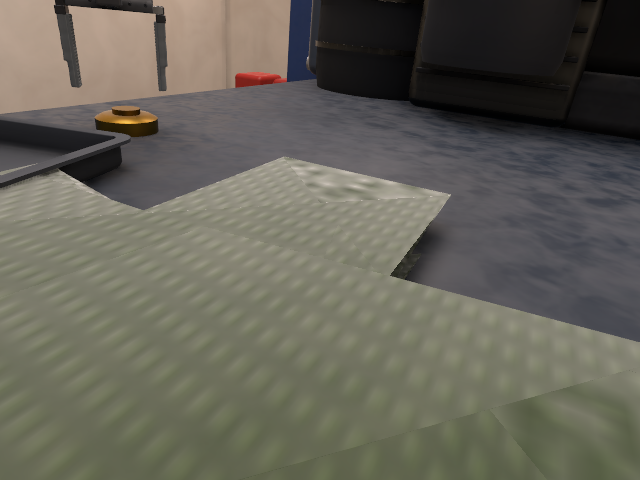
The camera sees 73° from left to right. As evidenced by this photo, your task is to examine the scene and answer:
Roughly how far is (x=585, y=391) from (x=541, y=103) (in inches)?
39.55

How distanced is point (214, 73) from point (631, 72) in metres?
3.60

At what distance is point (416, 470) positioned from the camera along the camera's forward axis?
0.15 m

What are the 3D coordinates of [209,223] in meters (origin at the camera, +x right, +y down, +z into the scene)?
(-0.083, -0.012, 0.326)

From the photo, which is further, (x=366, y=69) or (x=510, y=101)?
(x=366, y=69)

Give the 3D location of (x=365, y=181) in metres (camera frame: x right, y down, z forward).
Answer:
(0.048, -0.061, 0.451)

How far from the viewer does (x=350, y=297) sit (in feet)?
0.82

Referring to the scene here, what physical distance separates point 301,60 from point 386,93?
162.2 centimetres

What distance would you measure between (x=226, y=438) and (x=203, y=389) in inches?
1.06

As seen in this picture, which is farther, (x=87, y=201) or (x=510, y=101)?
(x=510, y=101)

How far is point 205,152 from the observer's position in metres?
0.60

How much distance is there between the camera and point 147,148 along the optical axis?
1.962 ft

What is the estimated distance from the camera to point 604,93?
3.224ft

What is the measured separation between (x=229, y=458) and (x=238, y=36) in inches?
169.67

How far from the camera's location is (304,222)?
0.34m

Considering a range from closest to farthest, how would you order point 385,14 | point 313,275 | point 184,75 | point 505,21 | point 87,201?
point 313,275
point 87,201
point 505,21
point 385,14
point 184,75

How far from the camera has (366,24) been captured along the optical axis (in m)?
1.18

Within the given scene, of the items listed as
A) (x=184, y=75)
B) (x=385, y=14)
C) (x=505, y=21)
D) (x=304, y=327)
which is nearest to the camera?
(x=304, y=327)

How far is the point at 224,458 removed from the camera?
152mm

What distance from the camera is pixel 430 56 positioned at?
0.98m

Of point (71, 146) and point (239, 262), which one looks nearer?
point (239, 262)

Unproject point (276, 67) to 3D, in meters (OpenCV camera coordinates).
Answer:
(-0.390, -1.548, 3.877)

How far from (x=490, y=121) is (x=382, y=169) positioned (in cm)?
60.5
